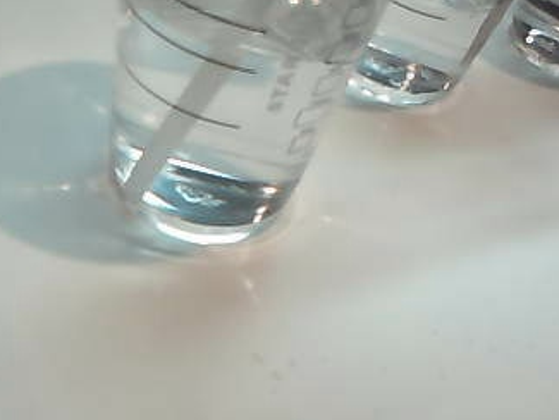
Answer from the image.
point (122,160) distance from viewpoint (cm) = 24.9
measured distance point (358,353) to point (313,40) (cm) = 9.6
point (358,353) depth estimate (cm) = 24.1
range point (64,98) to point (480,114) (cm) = 18.5
